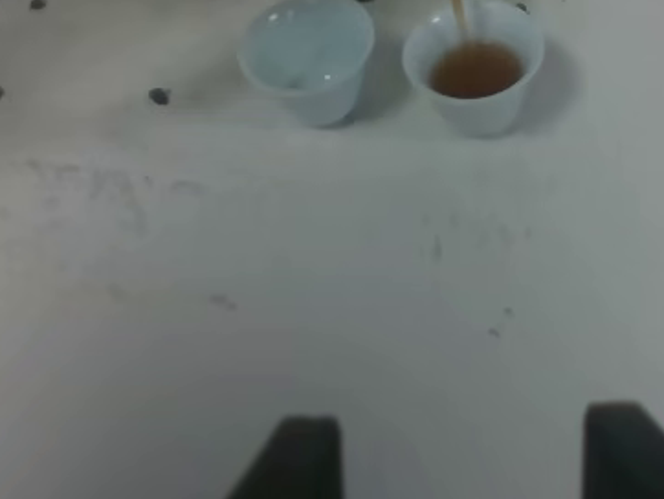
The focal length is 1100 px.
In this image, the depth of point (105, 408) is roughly 42.9 centimeters.
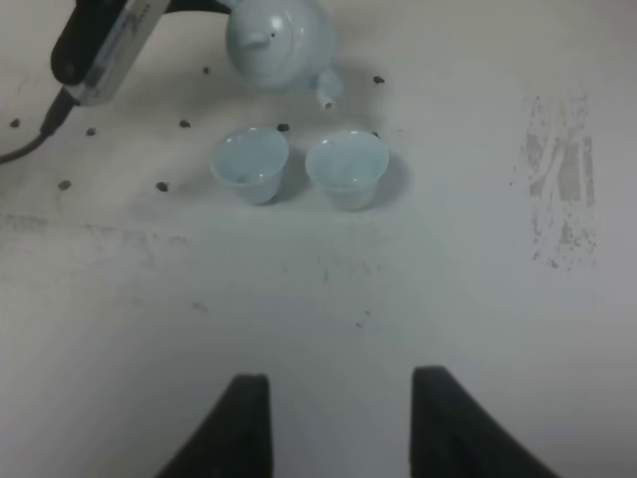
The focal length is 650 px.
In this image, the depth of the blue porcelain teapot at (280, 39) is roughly 41.6 centimeters.
